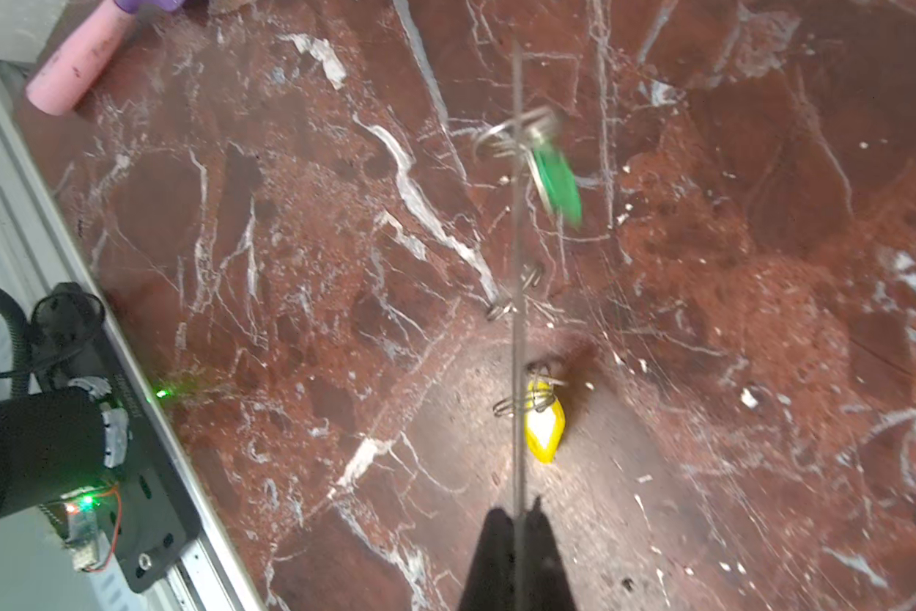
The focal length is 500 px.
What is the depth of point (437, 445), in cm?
25.3
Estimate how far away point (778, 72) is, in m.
0.20
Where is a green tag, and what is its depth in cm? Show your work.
Position in the image: (560, 185)
Edges: (546, 147), (571, 224)
Size in the image = √((571 - 546)² + (224 - 147)²) = 81 px
Actual size ≈ 3.6 cm
Depth = focal length × actual size / size in the image = 500 × 3.6 / 81 = 22.2 cm
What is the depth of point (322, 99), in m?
0.28
